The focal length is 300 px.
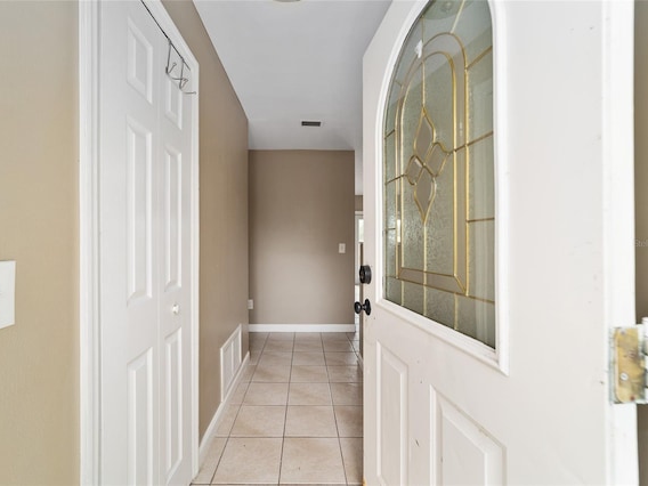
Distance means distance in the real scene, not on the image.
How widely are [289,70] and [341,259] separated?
8.43ft

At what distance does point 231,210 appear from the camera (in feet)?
7.30

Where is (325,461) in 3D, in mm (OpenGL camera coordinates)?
(5, -1175, -1593)

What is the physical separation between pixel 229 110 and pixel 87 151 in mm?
1659

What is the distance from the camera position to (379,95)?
110cm

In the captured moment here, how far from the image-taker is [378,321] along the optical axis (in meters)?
1.11

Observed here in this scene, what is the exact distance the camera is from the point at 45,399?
605 millimetres

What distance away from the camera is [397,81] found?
3.41 feet

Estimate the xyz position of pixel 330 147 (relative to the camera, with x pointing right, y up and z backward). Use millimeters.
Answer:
(73, 1272, -3950)

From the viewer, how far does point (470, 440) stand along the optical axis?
0.65 meters

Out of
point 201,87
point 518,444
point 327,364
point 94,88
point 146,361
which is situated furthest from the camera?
point 327,364

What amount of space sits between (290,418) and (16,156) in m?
1.99

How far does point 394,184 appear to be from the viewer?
1.07 metres

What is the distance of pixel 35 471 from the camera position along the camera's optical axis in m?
0.58

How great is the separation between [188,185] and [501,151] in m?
1.26

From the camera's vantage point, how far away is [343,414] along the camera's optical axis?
2.03 m

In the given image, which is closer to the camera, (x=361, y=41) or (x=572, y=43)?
(x=572, y=43)

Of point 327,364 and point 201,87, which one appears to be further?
point 327,364

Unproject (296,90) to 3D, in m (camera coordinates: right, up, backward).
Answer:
(-0.23, 1.21, -2.34)

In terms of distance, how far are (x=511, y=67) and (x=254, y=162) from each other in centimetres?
377

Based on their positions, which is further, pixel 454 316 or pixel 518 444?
pixel 454 316

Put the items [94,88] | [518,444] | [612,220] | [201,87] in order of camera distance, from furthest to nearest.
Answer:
[201,87] → [94,88] → [518,444] → [612,220]

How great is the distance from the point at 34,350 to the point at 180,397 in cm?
84
